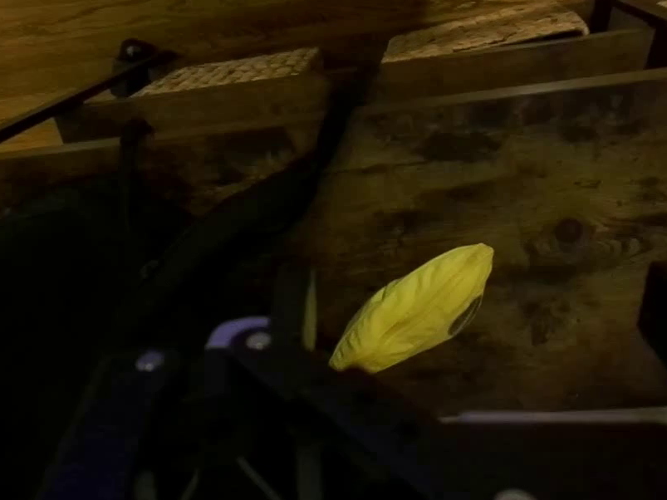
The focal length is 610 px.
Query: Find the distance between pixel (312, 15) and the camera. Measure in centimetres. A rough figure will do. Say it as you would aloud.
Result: one hundred twenty-three centimetres
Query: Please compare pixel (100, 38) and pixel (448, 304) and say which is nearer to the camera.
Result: pixel (448, 304)
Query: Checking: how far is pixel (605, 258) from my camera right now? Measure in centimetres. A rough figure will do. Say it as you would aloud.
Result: fifty-six centimetres
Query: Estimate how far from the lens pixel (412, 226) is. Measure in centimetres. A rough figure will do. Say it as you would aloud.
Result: fifty-seven centimetres
